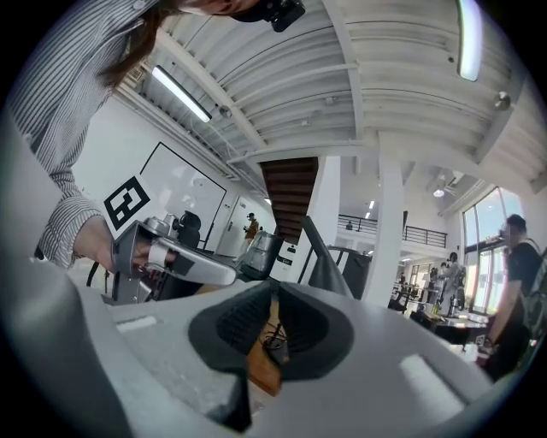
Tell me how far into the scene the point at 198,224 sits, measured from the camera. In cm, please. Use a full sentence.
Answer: The z-distance from the camera to the point at 198,224 is 125.3 cm.
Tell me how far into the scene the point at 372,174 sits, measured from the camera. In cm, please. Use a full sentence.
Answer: The z-distance from the camera to the point at 372,174 is 524.9 cm.
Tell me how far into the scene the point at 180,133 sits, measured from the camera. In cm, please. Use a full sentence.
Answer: The z-distance from the camera to the point at 180,133 is 208.2 cm.
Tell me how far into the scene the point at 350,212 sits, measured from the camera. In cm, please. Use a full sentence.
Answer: The z-distance from the camera to the point at 350,212 is 734.3 cm.
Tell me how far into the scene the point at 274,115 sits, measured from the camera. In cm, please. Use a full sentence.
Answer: The z-distance from the camera to the point at 274,115 is 165.7 cm.
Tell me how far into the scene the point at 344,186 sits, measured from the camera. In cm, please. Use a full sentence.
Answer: The z-distance from the camera to the point at 344,186 is 630.7 cm.
